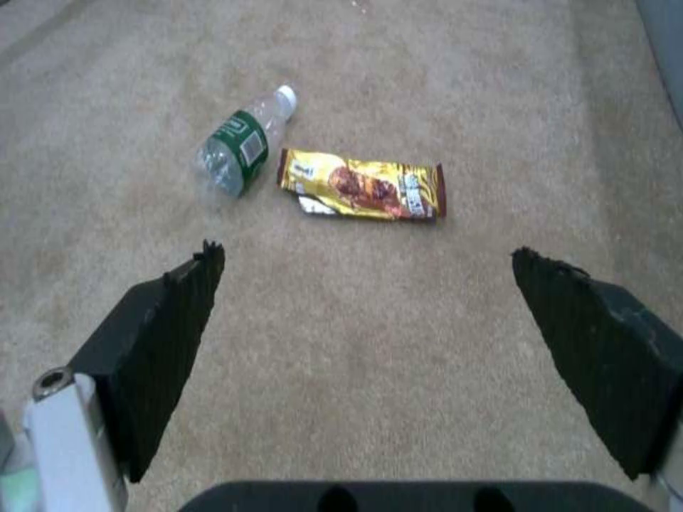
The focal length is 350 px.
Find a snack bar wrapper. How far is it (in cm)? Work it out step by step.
Pixel: (333, 185)
Edge pixels: (277, 178), (445, 195)
Apparent size = sqrt((445 - 277)^2 + (195 - 178)^2) = 169 px
True size: about 20.6 cm
Distance = focal length * true size / apparent size = 350 * 20.6 / 169 = 42.7 cm
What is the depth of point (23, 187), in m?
0.455
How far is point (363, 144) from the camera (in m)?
0.493
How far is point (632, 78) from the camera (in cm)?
57.1
